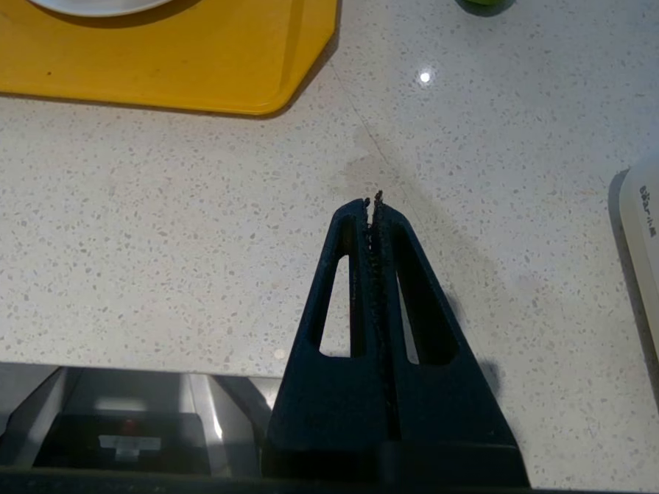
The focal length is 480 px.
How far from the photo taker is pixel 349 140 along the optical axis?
0.36 metres

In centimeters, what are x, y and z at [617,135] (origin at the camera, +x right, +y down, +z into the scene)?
(22.5, -8.7, 37.1)

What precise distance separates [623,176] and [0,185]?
0.46 meters

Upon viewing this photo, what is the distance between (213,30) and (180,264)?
0.19 meters

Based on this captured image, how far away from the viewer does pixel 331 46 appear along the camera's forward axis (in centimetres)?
38.0

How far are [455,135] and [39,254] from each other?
31.0 cm

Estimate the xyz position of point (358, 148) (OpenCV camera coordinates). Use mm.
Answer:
(21, -74, 355)

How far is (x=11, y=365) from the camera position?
1.019 feet

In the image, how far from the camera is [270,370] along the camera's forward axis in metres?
0.31

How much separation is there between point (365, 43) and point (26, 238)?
0.29 meters

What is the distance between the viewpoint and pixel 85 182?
0.33 meters

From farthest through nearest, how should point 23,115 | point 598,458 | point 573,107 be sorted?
point 573,107, point 23,115, point 598,458

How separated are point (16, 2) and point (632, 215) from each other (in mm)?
488

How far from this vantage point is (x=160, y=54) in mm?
364

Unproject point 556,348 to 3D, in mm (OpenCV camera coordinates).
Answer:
(154, 69, 323)

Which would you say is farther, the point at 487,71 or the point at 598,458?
the point at 487,71

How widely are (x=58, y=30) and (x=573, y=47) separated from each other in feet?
1.37

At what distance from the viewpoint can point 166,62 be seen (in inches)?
14.27

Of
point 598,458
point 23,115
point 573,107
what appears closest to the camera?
point 598,458

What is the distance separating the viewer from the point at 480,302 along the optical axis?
1.078ft

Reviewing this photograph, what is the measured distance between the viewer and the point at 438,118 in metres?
0.37

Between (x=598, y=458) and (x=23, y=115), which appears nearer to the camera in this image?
(x=598, y=458)

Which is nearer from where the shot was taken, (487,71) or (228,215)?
(228,215)
